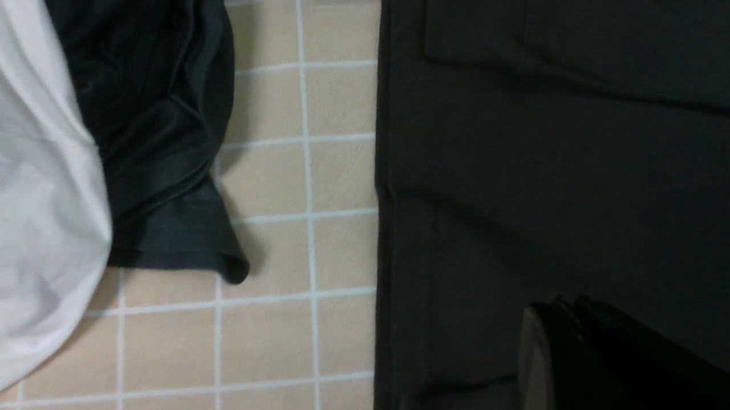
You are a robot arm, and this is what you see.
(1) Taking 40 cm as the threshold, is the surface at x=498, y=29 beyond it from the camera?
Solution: No.
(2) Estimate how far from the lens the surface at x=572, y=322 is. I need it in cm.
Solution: 10.4 cm.
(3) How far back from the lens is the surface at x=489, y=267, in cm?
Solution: 25.4 cm.
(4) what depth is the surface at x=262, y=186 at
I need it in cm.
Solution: 26.3 cm.
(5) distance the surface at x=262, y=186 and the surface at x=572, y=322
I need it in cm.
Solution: 18.8 cm.
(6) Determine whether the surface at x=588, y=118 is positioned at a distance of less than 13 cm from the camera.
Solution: No.
